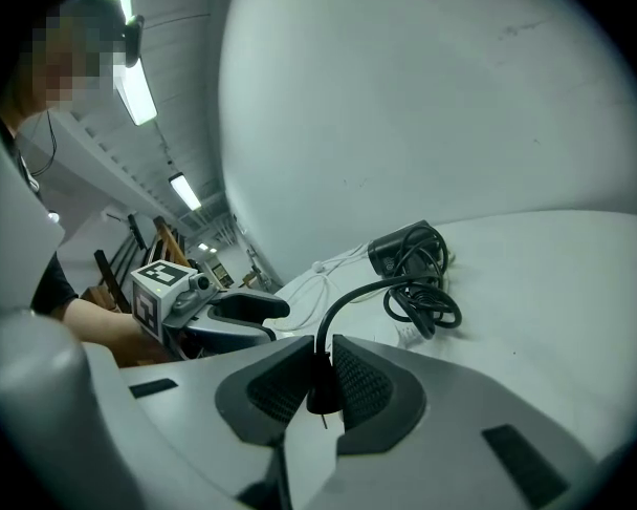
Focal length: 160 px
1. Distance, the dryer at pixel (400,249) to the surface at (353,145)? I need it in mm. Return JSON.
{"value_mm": 359}
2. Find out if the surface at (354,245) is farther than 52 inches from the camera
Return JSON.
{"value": false}
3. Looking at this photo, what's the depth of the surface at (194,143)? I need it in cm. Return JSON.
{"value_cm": 147.2}
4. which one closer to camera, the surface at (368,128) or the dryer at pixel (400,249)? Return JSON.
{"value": "dryer at pixel (400,249)"}
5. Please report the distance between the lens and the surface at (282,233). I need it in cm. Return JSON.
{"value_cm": 134.4}
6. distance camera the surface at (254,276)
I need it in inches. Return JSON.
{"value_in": 153.3}
